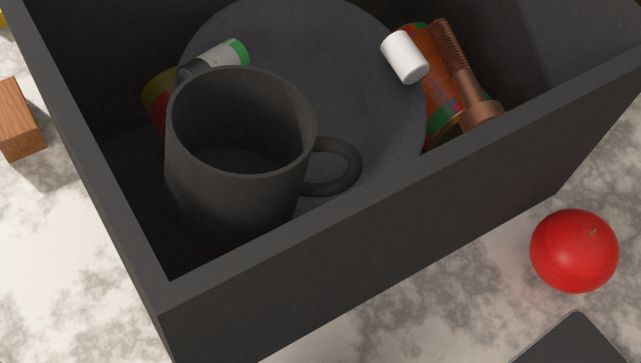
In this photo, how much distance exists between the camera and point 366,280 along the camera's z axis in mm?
541

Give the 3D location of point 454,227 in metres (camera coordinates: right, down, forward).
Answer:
(0.106, 0.036, 0.553)

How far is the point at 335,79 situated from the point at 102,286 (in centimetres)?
25.9

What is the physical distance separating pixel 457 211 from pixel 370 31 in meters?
0.16

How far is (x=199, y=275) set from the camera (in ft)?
1.21

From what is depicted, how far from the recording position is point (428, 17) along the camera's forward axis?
0.70 meters

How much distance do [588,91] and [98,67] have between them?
36.8cm

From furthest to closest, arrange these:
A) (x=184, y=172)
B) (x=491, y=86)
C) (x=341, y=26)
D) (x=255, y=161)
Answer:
(x=491, y=86) > (x=341, y=26) > (x=255, y=161) > (x=184, y=172)

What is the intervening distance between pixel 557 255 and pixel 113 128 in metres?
0.40

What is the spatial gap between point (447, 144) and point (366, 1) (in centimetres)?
31.3

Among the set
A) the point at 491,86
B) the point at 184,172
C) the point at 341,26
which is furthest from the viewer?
the point at 491,86

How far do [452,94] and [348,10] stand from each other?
12.4 centimetres

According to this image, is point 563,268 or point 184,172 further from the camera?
point 563,268

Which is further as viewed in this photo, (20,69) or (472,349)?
(20,69)

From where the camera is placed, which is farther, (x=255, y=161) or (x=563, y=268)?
(x=563, y=268)

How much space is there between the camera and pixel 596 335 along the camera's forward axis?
23.42 inches

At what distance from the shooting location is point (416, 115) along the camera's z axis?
54.3cm

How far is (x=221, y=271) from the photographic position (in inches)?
14.62

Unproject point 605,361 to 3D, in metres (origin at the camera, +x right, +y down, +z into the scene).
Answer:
(0.238, 0.149, 0.585)

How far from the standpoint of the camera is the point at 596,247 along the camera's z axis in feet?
1.87

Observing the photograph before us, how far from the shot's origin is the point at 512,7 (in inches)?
23.01

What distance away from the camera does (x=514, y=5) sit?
58.2cm

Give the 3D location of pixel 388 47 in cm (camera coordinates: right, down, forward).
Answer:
(5.2, -10.2, 53.3)
